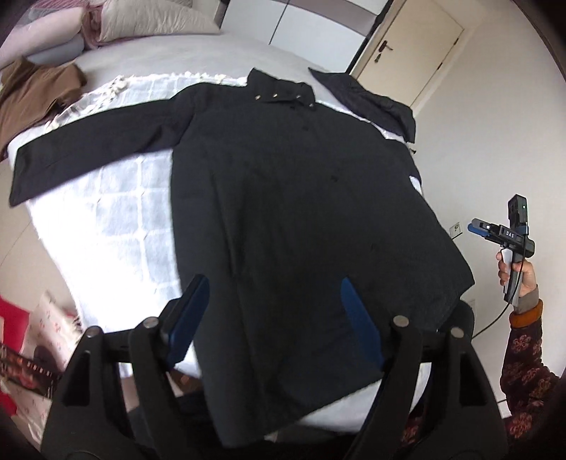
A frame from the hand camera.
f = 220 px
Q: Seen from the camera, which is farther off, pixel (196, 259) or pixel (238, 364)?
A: pixel (196, 259)
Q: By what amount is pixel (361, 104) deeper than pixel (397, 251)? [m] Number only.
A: 0.393
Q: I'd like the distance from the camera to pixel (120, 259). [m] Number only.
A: 0.218
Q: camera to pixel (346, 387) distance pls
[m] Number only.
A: 0.210
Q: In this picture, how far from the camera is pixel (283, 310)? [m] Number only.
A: 0.232
